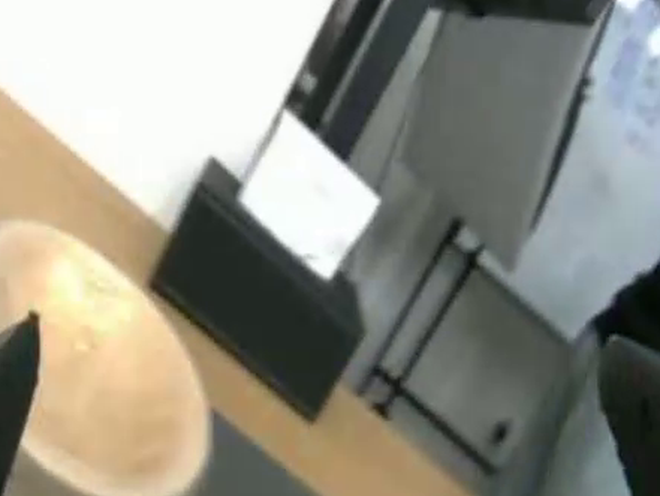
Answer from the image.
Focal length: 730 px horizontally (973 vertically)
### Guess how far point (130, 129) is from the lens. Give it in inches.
I'd say 33.6 in.

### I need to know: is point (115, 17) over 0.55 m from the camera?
Yes.

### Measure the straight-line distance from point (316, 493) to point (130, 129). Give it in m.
It's about 0.400 m.

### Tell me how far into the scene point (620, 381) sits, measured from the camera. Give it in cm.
Somewhere near 12.2 cm.

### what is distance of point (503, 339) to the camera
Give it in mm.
Looks like 3285 mm.

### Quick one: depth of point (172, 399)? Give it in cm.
Depth: 44.1 cm.

